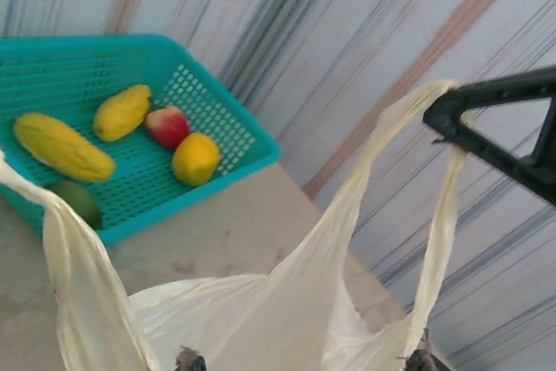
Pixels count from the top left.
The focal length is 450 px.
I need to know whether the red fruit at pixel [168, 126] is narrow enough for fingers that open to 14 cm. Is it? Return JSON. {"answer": true}
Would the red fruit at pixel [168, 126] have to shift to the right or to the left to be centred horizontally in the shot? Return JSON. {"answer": "right"}
